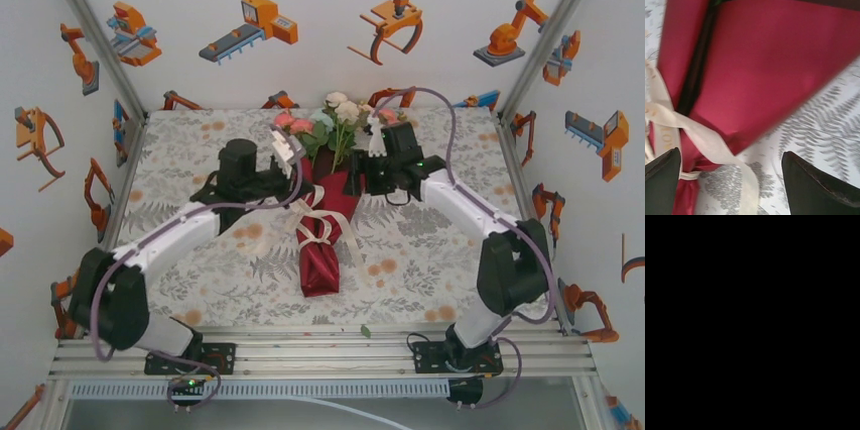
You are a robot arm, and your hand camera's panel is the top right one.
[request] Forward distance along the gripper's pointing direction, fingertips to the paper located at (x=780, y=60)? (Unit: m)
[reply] 0.092
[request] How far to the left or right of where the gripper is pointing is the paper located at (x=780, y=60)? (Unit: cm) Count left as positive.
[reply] -4.2
